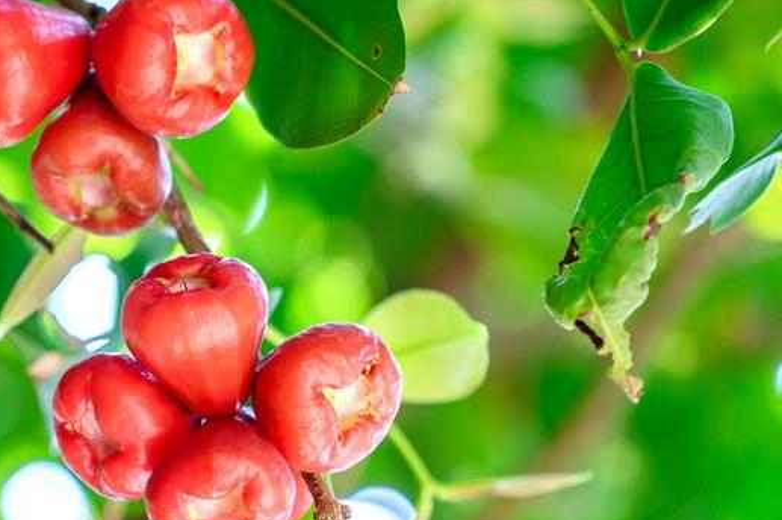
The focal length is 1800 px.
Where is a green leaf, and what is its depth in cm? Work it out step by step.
Position in the image: (634, 209)
Edge pixels: (586, 333), (682, 85)
Apparent size = √((682 - 586)² + (333 - 85)²) = 266 px
True size ≈ 8.7 cm
Depth = focal length × true size / apparent size = 1800 × 8.7 / 266 = 58.9 cm
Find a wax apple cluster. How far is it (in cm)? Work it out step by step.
Position in the image: (209, 414)
Edge pixels: (55, 417), (400, 396)
Apparent size = √((400 - 55)² + (417 - 396)²) = 346 px
True size ≈ 11.2 cm
Depth = focal length × true size / apparent size = 1800 × 11.2 / 346 = 58.3 cm
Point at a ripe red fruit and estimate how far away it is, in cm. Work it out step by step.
Position in the image: (198, 330)
Edge pixels: (179, 257), (223, 416)
Apparent size = √((223 - 179)² + (416 - 257)²) = 165 px
True size ≈ 5.4 cm
Depth = focal length × true size / apparent size = 1800 × 5.4 / 165 = 58.9 cm
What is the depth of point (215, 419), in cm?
58.8
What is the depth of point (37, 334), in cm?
80.7
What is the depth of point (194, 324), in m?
0.579
